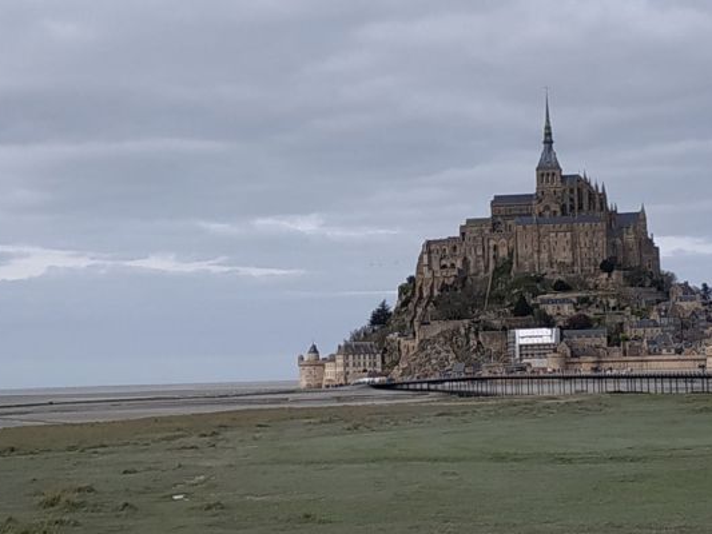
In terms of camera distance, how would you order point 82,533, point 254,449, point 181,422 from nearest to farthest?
point 82,533
point 254,449
point 181,422

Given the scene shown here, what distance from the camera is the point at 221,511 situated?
24206mm

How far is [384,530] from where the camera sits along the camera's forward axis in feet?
69.4

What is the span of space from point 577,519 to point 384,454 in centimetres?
1357

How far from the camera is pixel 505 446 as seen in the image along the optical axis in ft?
120

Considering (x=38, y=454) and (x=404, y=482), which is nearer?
(x=404, y=482)

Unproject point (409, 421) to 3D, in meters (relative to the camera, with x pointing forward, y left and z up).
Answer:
(54.86, -1.67, -4.80)

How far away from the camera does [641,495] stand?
2431 cm

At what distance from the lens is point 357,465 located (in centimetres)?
3216

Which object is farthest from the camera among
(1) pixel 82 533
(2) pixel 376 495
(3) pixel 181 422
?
(3) pixel 181 422

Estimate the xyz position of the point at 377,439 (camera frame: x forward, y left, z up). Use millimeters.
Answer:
(41403, -505, -4061)

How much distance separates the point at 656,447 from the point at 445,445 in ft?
16.2

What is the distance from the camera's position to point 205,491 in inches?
1085

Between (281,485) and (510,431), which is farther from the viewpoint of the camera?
(510,431)

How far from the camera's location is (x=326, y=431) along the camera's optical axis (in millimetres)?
47604

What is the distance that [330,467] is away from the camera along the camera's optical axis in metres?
31.8

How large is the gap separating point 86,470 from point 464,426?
16772 mm

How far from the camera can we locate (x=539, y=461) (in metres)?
31.6

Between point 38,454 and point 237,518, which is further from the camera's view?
point 38,454

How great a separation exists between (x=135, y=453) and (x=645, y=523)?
2023cm

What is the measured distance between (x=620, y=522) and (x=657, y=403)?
1739 inches

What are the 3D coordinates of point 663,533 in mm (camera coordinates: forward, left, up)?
(19874, -3470, -3008)

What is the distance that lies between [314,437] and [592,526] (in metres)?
23.6
